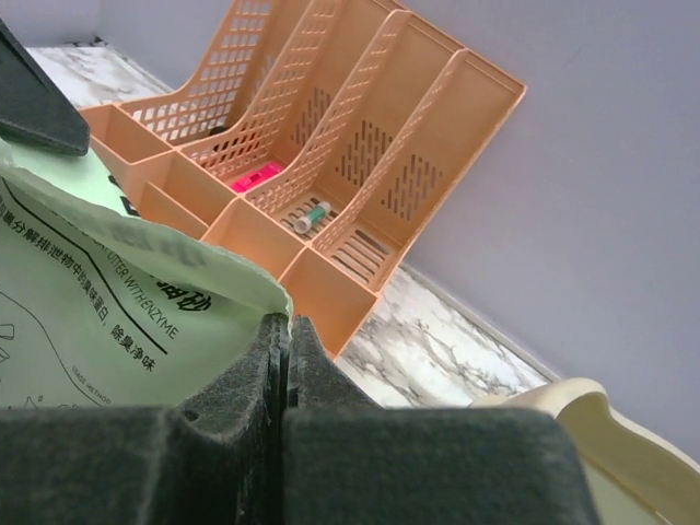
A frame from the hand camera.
**Question:** Of the spot at pixel column 423, row 149 and the spot at pixel column 37, row 457, which sits deeper in the scene?
A) the spot at pixel column 37, row 457
B) the spot at pixel column 423, row 149
**Answer:** B) the spot at pixel column 423, row 149

**Question:** What's the straight distance from the spot at pixel column 453, row 230 over to the spot at pixel column 327, row 405?
A) 61.4 cm
B) 34.7 cm
**Answer:** A) 61.4 cm

**Question:** At what distance from the camera does the spot at pixel column 62, row 130 appear?
A) 28.8 cm
B) 14.8 cm
C) 7.6 cm
**Answer:** B) 14.8 cm

**Question:** Which one is closer up, the spot at pixel column 327, row 405 or the spot at pixel column 503, row 158?
A) the spot at pixel column 503, row 158
B) the spot at pixel column 327, row 405
**Answer:** B) the spot at pixel column 327, row 405

**Question:** Work out which of the spot at pixel column 183, row 326 and the spot at pixel column 453, row 230 is closer to the camera.
A) the spot at pixel column 453, row 230
B) the spot at pixel column 183, row 326
**Answer:** B) the spot at pixel column 183, row 326

**Question:** What's the spatial distance between the spot at pixel column 183, row 326 and the spot at pixel column 423, row 149?
A) 16.1 cm
B) 23.9 cm
C) 52.5 cm
D) 35.4 cm
**Answer:** C) 52.5 cm

